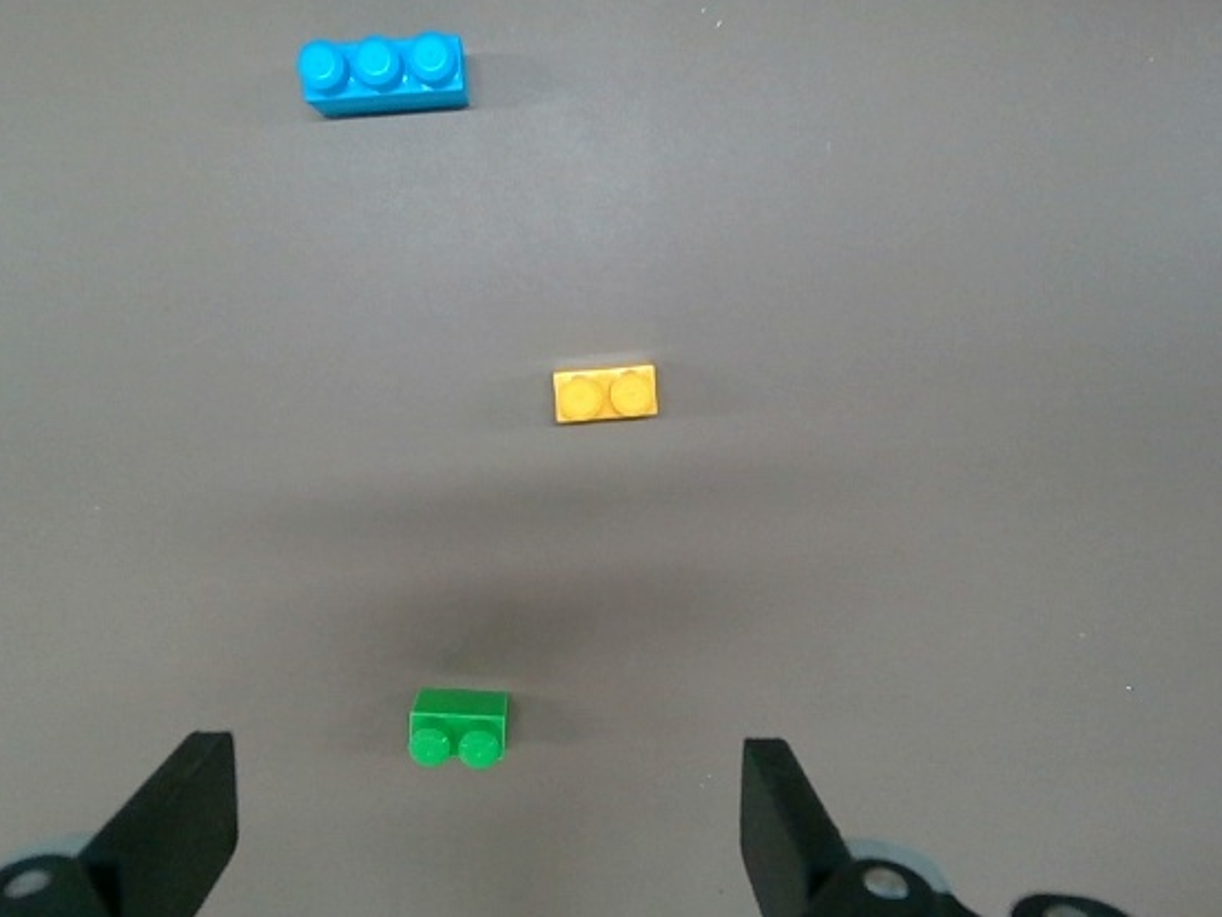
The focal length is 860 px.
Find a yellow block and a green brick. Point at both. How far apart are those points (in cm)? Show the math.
Yellow block: pixel (620, 393), depth: about 52.8 cm
Green brick: pixel (454, 720), depth: about 56.0 cm
Offset across the image: about 23.7 cm
Depth offset = 56.0 - 52.8 = 3.2 cm
Total distance = sqrt(offset across the image^2 + depth offset^2) = sqrt(23.7^2 + 3.2^2) = 23.9 cm
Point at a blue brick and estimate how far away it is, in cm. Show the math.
Position in the image: (379, 76)
Edge pixels: (303, 80), (464, 68)
Size in pixels = sqrt((464 - 303)^2 + (80 - 68)^2) = 161 px
Actual size: about 9.2 cm
Depth = focal length * actual size / size in pixels = 860 * 9.2 / 161 = 49.1 cm
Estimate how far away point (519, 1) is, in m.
0.529
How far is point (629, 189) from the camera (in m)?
0.547
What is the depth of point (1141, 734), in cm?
60.3
